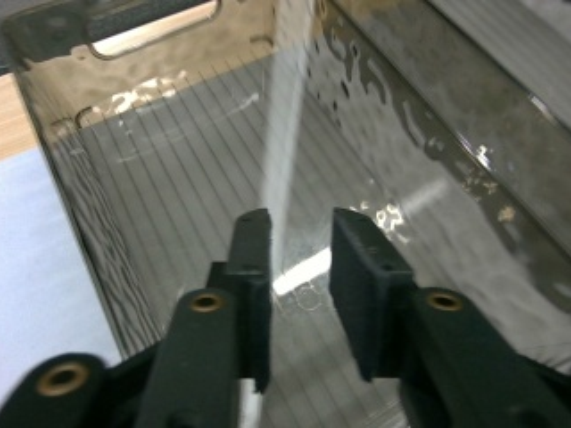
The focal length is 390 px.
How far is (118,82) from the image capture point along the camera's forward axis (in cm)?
25.3

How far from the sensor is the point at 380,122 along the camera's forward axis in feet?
0.680

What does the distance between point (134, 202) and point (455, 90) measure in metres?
0.189

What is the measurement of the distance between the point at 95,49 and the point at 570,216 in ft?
0.882

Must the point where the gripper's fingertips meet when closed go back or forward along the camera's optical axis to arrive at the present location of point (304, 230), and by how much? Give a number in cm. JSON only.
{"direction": "forward", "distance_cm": 10.8}

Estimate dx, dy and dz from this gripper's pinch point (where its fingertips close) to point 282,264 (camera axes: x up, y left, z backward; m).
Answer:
(-0.020, 0.006, -0.100)

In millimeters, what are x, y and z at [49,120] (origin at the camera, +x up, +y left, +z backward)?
(43, 109, -172)

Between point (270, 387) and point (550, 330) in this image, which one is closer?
point (550, 330)

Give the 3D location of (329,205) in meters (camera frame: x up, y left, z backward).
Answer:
(0.005, -0.025, -0.229)

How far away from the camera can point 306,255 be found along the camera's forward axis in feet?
0.709

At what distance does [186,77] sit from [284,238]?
0.448ft

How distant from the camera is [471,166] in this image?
165 millimetres

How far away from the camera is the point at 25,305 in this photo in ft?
0.657

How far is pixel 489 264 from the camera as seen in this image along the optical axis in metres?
0.181

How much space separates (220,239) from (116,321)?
100 mm

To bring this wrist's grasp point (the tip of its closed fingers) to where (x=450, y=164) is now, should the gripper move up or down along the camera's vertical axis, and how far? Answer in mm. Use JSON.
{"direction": "up", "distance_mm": 29}

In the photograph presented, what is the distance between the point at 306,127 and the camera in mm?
252

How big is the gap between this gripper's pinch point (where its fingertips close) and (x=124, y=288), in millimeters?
87

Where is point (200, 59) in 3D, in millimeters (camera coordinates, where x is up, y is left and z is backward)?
(109, 60, -271)

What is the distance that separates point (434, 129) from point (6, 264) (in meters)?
0.235

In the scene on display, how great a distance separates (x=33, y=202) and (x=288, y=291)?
16.2 cm

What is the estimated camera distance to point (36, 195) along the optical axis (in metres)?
0.228

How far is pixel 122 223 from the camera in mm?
221

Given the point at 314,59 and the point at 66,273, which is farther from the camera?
the point at 314,59

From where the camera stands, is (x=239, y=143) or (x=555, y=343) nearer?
(x=555, y=343)

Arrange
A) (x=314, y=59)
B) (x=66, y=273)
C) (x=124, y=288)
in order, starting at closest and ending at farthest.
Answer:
(x=124, y=288)
(x=66, y=273)
(x=314, y=59)

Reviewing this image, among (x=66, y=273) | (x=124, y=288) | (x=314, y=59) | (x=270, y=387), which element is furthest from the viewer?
(x=314, y=59)
